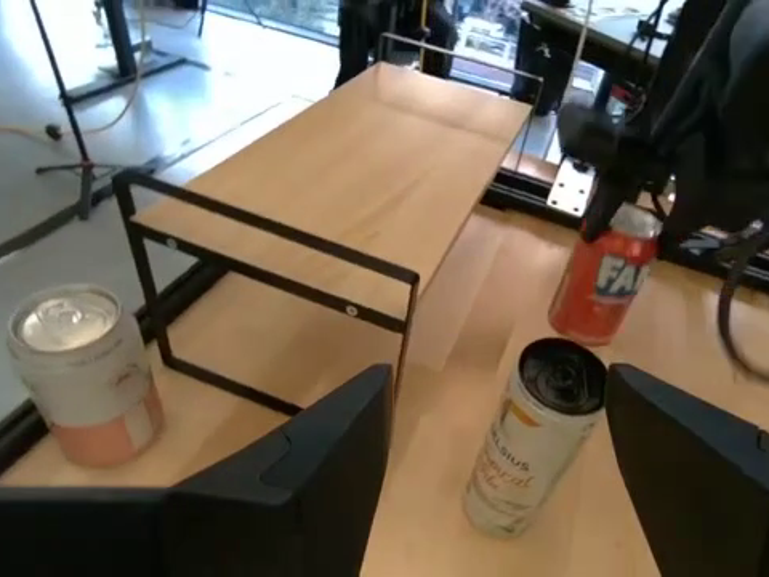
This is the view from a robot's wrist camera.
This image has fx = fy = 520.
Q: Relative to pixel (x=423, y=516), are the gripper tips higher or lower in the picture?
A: higher
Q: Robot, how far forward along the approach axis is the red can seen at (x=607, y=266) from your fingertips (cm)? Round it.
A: about 31 centimetres
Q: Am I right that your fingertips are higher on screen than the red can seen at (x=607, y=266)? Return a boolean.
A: false
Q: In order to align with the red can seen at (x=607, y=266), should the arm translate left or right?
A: right
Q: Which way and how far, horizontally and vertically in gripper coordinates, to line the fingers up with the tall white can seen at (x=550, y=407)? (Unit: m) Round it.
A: right 0.04 metres / down 0.09 metres
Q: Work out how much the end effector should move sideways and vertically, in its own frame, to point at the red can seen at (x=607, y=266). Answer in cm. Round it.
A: right 12 centimetres / down 7 centimetres
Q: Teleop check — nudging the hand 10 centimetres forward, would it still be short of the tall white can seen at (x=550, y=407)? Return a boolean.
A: true
